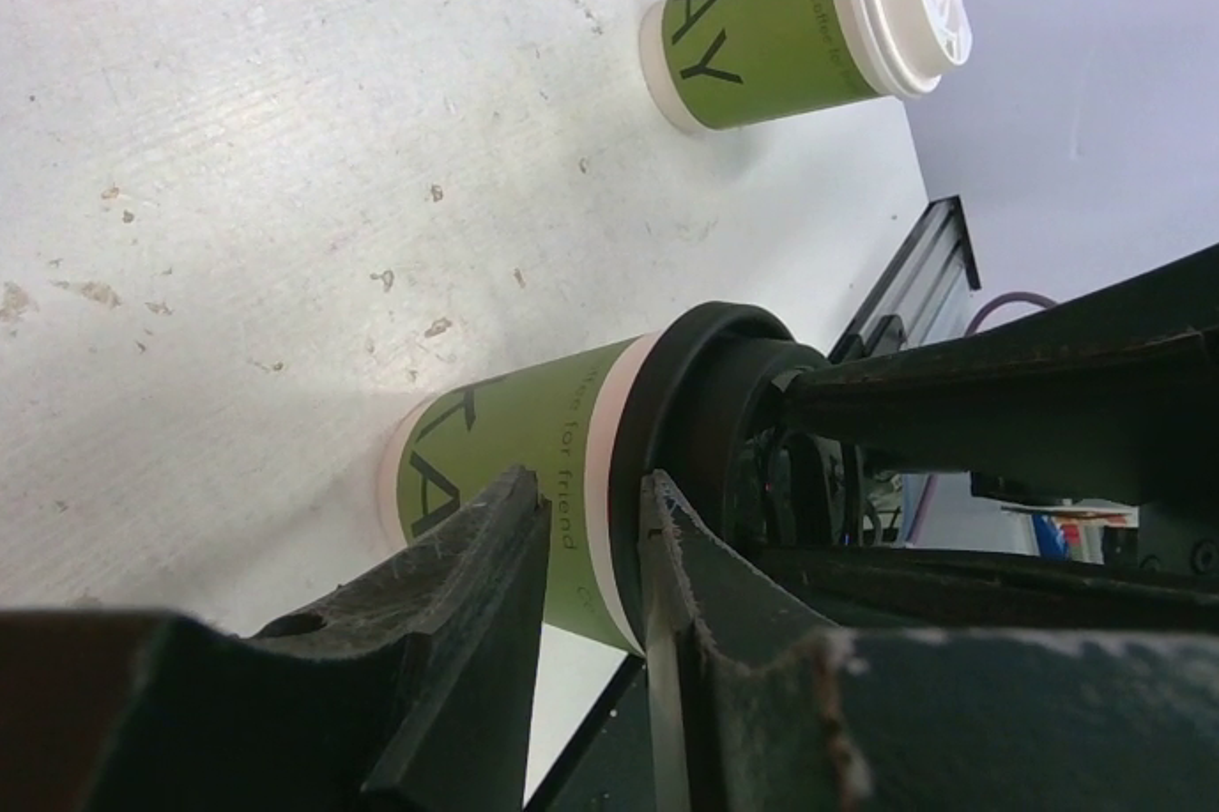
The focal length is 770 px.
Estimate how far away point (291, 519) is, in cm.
21.0
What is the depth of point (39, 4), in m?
0.171
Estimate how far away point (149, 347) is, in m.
0.185
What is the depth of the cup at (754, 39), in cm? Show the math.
Physical span ≈ 13.3 cm
Endpoints: (640, 58), (962, 6)
Span in pixels = sqrt((962 - 640)^2 + (58 - 6)^2) = 326 px
Depth = focal length * physical span / span in pixels = 770 * 13.3 / 326 = 31.4 cm
